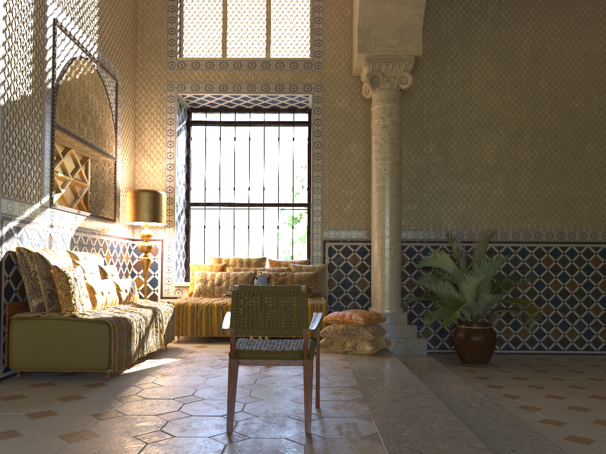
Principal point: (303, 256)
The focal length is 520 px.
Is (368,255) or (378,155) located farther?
(368,255)

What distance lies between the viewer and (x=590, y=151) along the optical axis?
1078 cm

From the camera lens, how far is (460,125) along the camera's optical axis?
35.5ft

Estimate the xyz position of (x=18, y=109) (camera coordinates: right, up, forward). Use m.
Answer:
(-3.52, 1.81, 6.47)

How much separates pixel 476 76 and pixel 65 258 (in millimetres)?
8626

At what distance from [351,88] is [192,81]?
10.9 feet

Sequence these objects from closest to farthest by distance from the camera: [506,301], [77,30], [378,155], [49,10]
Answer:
[49,10] < [77,30] < [506,301] < [378,155]

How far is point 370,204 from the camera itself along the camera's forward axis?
1080 centimetres

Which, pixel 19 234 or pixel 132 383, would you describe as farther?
pixel 19 234

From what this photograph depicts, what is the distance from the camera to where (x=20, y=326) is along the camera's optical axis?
616 cm

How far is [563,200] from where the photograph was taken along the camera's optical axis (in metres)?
10.8

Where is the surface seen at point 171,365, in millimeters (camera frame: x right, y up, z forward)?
(-1811, -1506, 7207)

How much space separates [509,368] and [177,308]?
5.97 m

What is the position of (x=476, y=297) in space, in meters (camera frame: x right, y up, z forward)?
(2.96, -0.71, 8.97)

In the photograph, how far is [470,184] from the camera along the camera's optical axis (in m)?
10.8

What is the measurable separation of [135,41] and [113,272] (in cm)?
540

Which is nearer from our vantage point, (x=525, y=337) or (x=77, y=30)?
(x=77, y=30)

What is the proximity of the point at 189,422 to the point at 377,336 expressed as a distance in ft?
15.7

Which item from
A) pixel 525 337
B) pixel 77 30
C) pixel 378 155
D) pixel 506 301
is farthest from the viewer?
pixel 525 337

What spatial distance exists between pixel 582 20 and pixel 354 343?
27.5 feet

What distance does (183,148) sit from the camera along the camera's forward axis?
37.6 feet

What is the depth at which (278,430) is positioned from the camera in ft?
14.3

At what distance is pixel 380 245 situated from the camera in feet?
32.4
